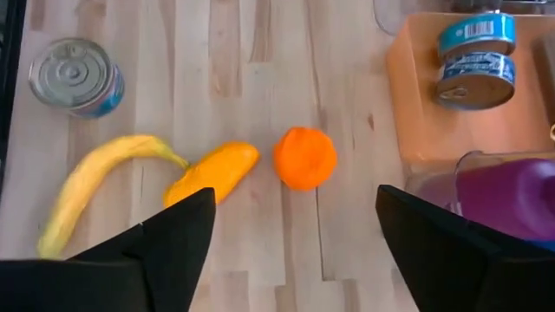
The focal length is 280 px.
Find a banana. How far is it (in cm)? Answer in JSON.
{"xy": [137, 146], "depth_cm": 31.4}
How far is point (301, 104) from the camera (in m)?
0.376
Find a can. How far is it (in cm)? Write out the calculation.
Location: (75, 78)
Edge pixels: (65, 109), (92, 42)
Size in pixels = sqrt((92 - 65)**2 + (109 - 42)**2) = 72 px
Real size ~ 8.2 cm
Distance from the camera = focal length * real size / size in pixels = 280 * 8.2 / 72 = 31.9 cm
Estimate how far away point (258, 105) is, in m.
0.369
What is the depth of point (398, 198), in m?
0.092
